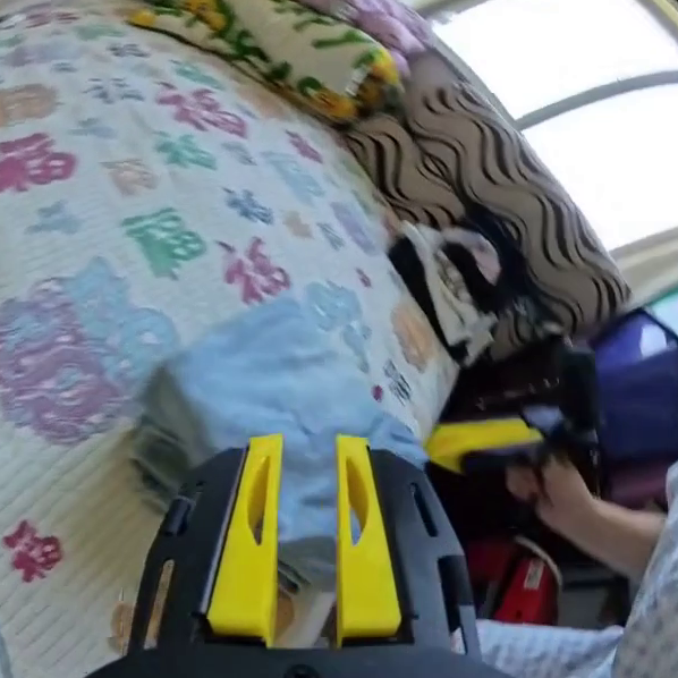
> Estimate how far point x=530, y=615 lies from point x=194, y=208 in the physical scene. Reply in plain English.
From point x=194, y=208 to point x=530, y=615 it is 1.155 m.
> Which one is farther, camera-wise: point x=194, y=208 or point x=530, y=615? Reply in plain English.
Of the pair point x=194, y=208 and point x=530, y=615, the one farther out is point x=530, y=615.
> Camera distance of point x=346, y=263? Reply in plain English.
The distance from the camera to point x=346, y=263 is 0.603 m.
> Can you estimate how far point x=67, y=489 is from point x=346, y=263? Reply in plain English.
Point x=67, y=489 lies at a distance from point x=346, y=263 of about 0.549 m.
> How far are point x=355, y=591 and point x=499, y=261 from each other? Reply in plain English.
The distance separating point x=355, y=591 and point x=499, y=261 is roughly 0.869 m.
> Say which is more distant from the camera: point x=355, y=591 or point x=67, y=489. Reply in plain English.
Measured from the camera, the farther of point x=355, y=591 and point x=67, y=489 is point x=67, y=489.
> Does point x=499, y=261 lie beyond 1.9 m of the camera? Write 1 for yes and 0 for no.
0
